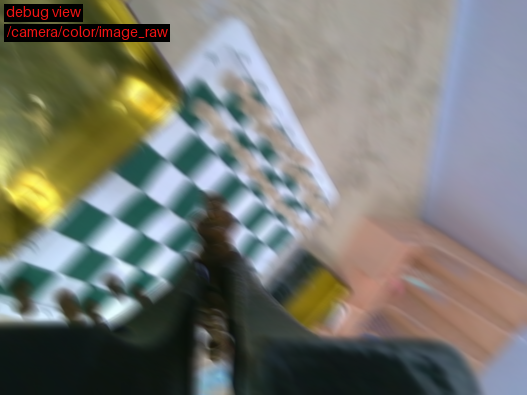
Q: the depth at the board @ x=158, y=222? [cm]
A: Close to 36.0cm.
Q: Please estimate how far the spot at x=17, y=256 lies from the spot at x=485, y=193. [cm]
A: That's roughly 74.7cm.
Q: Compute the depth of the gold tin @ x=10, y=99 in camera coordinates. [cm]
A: 22.2cm.
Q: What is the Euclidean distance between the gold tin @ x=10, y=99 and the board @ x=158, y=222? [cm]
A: Looks like 17.6cm.
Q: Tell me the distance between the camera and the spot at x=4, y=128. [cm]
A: Approximately 22.8cm.
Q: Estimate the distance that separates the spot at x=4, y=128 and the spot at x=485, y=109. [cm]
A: Somewhere around 64.5cm.
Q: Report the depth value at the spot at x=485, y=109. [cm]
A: I'd estimate 58.4cm.
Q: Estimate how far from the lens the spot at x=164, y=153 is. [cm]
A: Around 32.2cm.
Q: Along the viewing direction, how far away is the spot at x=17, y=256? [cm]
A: Roughly 28.4cm.
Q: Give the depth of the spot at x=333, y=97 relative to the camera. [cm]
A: Close to 43.4cm.
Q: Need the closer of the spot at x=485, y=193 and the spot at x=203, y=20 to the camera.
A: The spot at x=203, y=20 is nearer the lens.
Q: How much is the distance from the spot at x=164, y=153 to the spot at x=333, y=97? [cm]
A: 22.2cm or so.
